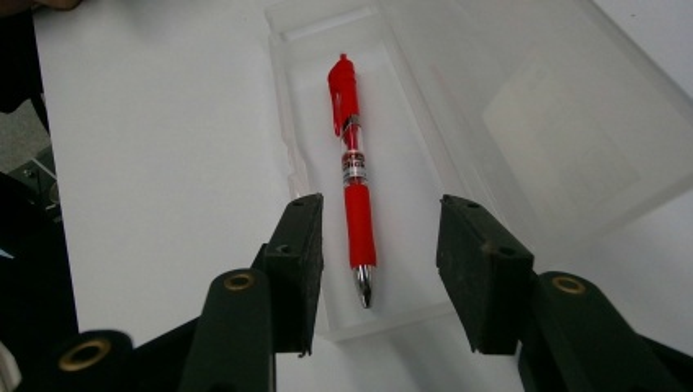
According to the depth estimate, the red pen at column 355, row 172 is 168mm from the camera.
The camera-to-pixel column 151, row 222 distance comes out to 193mm.
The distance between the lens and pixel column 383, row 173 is 179mm.
